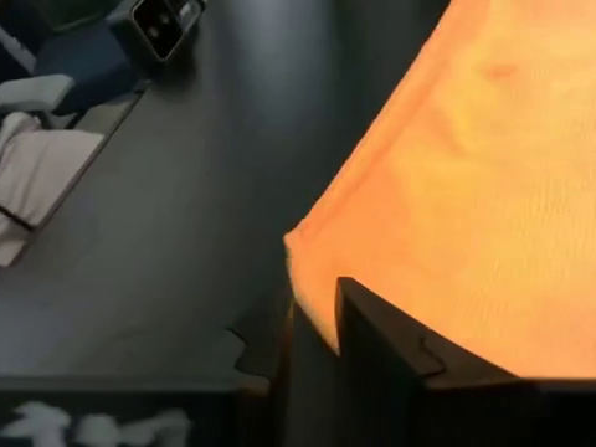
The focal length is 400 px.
1. Depth to the cloth near (x=488, y=215), please. Roughly is fine.
about 0.17 meters
2. Would you need to slide right to line up with the cloth near (x=488, y=215)?
yes
